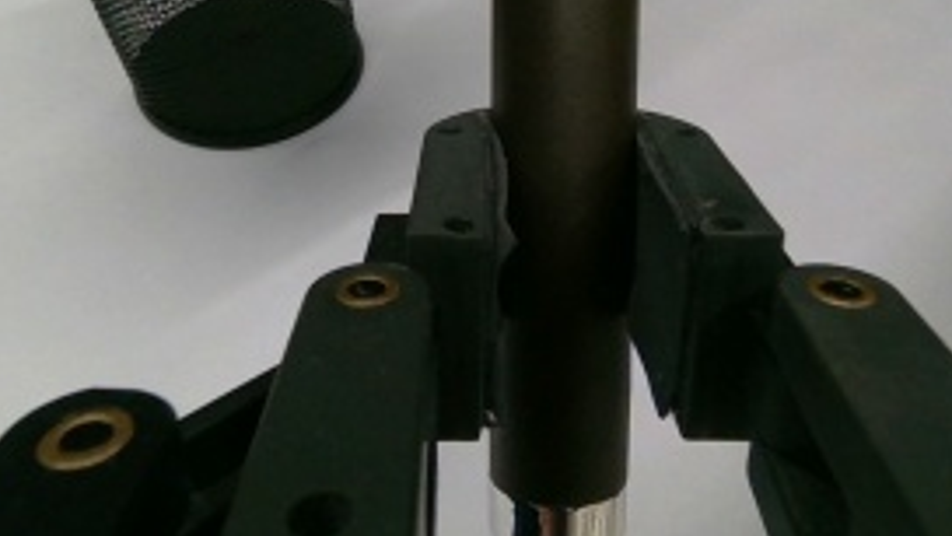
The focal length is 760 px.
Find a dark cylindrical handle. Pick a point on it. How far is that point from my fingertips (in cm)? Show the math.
Where the fingertips would meet: pixel (579, 222), depth ≈ 11.2 cm
Dark cylindrical handle: pixel (565, 110), depth ≈ 8.4 cm
Ahead = object depth - fingertip depth = 8.4 - 11.2 = -2.8 cm
Right of the fingertips ≈ -0.4 cm
Down from the fingertips ≈ -1.4 cm
Distance = √(ahead² + right² + down²) = √((-2.8)² + (-0.4)² + (-1.4)²) = 3.2 cm
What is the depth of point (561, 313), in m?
0.09
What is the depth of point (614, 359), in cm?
9.0
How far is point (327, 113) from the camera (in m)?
0.27
